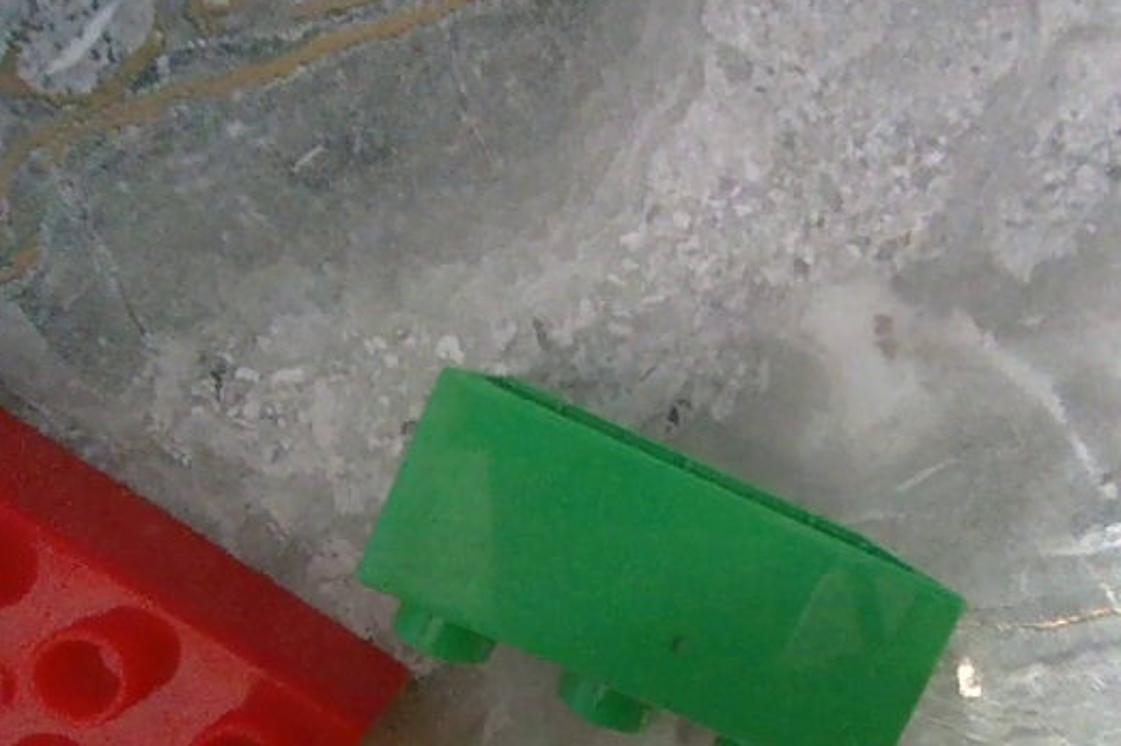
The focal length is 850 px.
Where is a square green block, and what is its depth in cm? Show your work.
Position in the image: (547, 532)
Edge pixels: (396, 482), (908, 713)
Size in the image = sqrt((908 - 396)**2 + (713 - 482)**2) = 562 px
Physical size ~ 4.7 cm
Distance from the camera = focal length * physical size / size in the image = 850 * 4.7 / 562 = 7.1 cm
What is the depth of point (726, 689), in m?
0.071
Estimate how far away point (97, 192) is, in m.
0.093
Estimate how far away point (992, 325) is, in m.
0.101
